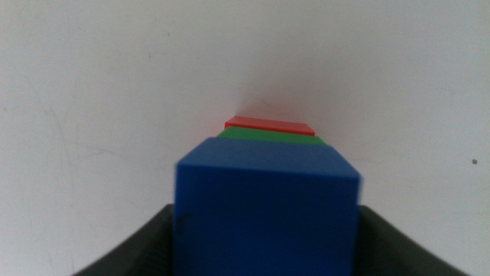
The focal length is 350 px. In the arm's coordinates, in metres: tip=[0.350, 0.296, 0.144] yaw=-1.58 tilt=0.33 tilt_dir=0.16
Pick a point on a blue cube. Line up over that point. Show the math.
Blue cube: pixel (268, 207)
Going straight down, the gripper lands at: (261, 233)
Offset right in the picture: about 0.003 m
Offset up in the picture: about 0.014 m
Picture right, in the arm's axes = (cos(yaw), sin(yaw)) = (cos(-1.58), sin(-1.58)) = (-0.009, -1.000)
Picture up, in the arm's axes = (-sin(yaw), cos(yaw)) = (1.000, -0.009)
Move = offset right * picture right + offset up * picture up = 0.003 * (-0.009, -1.000) + 0.014 * (1.000, -0.009) = (0.014, -0.003) m
Goal = tip + move = (0.350, 0.296) + (0.014, -0.003) = (0.364, 0.293) m
Length of the move = sqrt(0.014^2 + (-0.003)^2) = 0.014 m
Already lined up (within 0.02 m)? 0.014 < 0.02, so yes
